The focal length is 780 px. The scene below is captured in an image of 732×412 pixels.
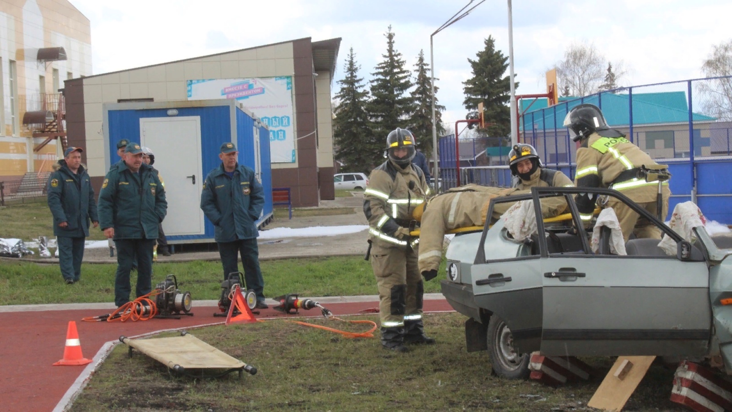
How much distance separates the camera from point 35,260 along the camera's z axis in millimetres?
13789

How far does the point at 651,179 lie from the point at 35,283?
29.2 feet

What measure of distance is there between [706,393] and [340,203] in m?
31.5

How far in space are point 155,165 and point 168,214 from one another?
0.96m

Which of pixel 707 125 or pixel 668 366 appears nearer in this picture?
pixel 668 366

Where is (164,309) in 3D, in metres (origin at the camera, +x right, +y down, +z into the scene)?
(-2.34, 1.20, 9.13)

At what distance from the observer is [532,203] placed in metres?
5.62

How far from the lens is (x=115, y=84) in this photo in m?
30.2

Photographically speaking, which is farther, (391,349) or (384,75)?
(384,75)

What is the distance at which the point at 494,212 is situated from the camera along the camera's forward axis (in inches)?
245

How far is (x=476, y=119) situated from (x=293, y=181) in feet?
25.8

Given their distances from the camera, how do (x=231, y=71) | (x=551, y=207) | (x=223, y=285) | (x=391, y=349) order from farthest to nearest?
(x=231, y=71), (x=223, y=285), (x=391, y=349), (x=551, y=207)

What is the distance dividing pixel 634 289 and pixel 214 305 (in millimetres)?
6258

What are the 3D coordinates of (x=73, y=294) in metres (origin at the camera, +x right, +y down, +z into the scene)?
(-3.98, 1.20, 10.66)

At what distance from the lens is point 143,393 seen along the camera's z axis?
219 inches

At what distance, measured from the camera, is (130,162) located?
9.38m

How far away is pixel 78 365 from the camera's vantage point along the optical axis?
6.61m

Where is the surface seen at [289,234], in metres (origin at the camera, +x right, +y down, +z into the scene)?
(-1.80, 0.66, 18.45)

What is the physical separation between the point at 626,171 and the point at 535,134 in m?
19.3

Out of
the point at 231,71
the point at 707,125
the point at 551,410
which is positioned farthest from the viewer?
the point at 231,71

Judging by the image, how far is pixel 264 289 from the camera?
10.9m

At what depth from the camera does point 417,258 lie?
717 cm

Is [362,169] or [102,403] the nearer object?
[102,403]
